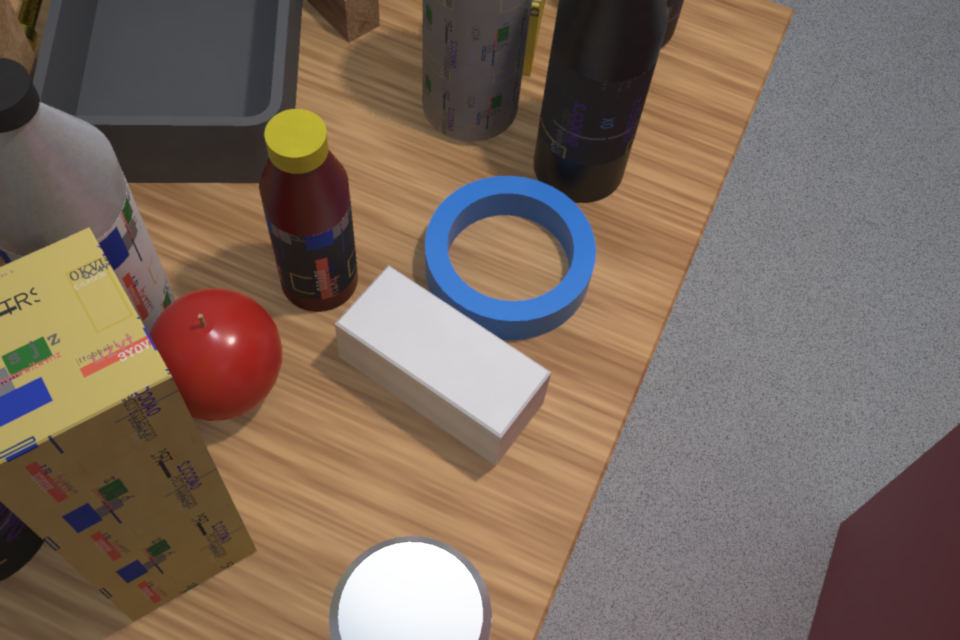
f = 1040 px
Question: Please report the distance between the lens and the bottle at x=308, y=213. Give it in cm. Just the number.
Answer: 53.0

Question: Please report the distance between the lens and the surface at x=196, y=541. Give it in cm. Just the number.
Answer: 48.9

Question: Please report the distance between the lens and the surface at x=165, y=603. Give it in cm. Just the number.
Answer: 53.1

Question: Please report the distance between the lens and the box at x=104, y=435. Give it in cm. Just the number.
Answer: 36.3

Question: Please report the distance between the lens and the surface at x=591, y=111. Give it in cm. Just the number.
Answer: 58.7

Question: Please report the distance between the lens and the block at x=442, y=364. Give it in cm. Just the number.
Answer: 55.7

Question: How far back from the lens is the surface at x=194, y=15 (cm)? Just the number.
Answer: 72.0

Question: Determine whether the surface at x=931, y=109 is positioned farther from the camera than the surface at x=201, y=306. Answer yes or no.
Answer: Yes

